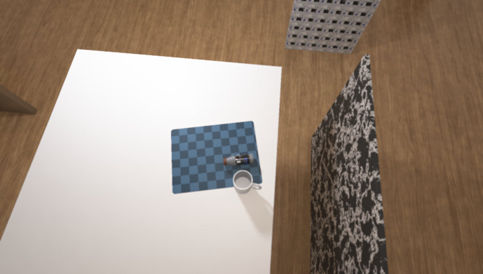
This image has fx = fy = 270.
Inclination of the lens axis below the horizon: 68 degrees
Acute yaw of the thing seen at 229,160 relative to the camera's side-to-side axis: 7 degrees
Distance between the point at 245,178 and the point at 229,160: 9.9cm
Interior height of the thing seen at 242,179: 9.5cm
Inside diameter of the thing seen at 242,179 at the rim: 6.8cm
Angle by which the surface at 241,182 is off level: 0 degrees
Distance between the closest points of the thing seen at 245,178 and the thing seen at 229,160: 4.4cm
